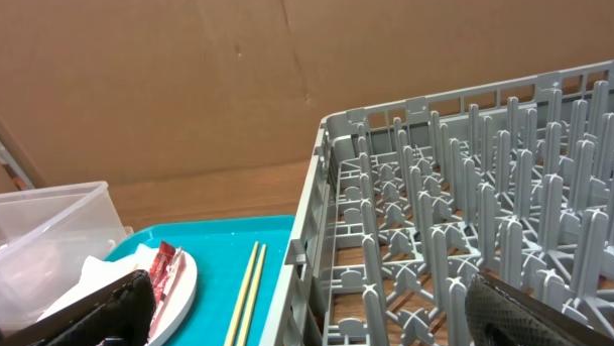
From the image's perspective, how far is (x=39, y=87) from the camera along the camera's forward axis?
0.716 metres

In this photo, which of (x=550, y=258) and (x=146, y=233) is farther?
(x=146, y=233)

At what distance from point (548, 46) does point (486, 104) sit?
123mm

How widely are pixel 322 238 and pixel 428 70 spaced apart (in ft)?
1.214

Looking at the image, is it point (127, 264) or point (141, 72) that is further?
point (141, 72)

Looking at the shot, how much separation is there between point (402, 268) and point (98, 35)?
69.0 centimetres

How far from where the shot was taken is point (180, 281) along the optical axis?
376mm

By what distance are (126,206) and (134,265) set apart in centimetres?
30.8

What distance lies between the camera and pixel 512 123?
0.463 m

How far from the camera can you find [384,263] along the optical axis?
1.086 ft

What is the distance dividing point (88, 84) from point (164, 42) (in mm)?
218

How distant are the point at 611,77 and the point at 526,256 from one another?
1.167ft

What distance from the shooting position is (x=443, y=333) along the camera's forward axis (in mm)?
264

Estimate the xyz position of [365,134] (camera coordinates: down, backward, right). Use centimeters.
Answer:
(-6.3, -53.8, 9.7)

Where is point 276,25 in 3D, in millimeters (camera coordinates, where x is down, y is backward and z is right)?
(-251, -553, -51)

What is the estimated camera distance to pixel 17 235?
601 millimetres

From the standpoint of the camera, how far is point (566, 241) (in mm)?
306

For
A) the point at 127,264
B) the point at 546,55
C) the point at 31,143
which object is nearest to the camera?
the point at 127,264

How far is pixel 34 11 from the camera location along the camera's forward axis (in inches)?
24.81

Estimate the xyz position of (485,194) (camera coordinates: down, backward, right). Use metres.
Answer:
(0.018, -0.280, 0.154)

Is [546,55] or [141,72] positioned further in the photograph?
[141,72]

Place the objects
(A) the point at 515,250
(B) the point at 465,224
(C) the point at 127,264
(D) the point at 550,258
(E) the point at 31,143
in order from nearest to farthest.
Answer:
(A) the point at 515,250, (D) the point at 550,258, (B) the point at 465,224, (C) the point at 127,264, (E) the point at 31,143

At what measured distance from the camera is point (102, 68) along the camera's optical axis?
658 mm
